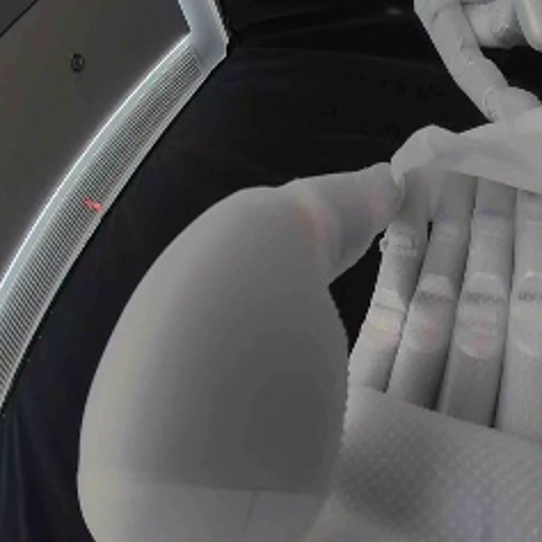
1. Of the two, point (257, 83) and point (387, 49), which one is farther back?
point (257, 83)
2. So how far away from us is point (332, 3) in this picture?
around 107.2 cm
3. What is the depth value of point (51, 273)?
around 106.8 cm
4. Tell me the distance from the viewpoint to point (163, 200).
around 106.7 cm
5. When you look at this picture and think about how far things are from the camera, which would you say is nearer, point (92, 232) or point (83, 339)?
point (83, 339)
